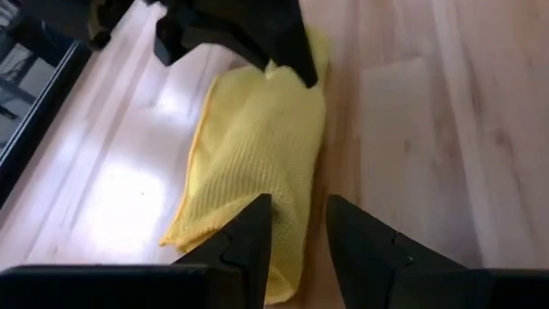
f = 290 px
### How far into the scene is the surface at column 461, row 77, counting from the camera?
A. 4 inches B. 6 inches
B. 6 inches

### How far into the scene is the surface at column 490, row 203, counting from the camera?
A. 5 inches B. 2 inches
A. 5 inches

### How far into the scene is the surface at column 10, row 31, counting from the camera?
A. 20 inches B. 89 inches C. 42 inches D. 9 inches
B. 89 inches

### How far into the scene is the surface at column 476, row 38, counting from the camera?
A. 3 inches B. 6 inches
B. 6 inches

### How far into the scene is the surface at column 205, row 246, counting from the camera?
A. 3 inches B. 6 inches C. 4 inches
A. 3 inches

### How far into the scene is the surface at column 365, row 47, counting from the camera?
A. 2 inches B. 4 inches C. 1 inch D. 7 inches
D. 7 inches

